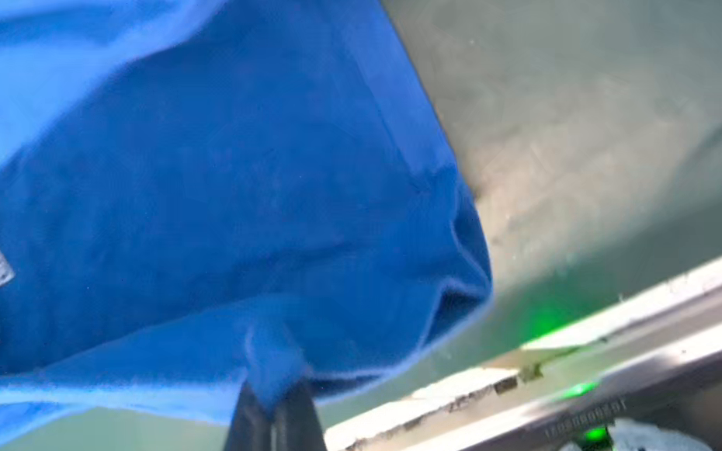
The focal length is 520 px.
nearest pick (the spot at pixel (373, 42), the spot at pixel (647, 317)): The spot at pixel (373, 42).
the spot at pixel (673, 32) to the spot at pixel (647, 317) straight line: 3.9 in.
the spot at pixel (230, 189) distance from viewpoint: 8.1 in.
the spot at pixel (692, 186) camera range: 7.9 in.
true distance the spot at pixel (230, 189) to the spot at pixel (456, 164): 3.4 in.
range the spot at pixel (539, 130) to the spot at pixel (692, 186): 2.0 in.
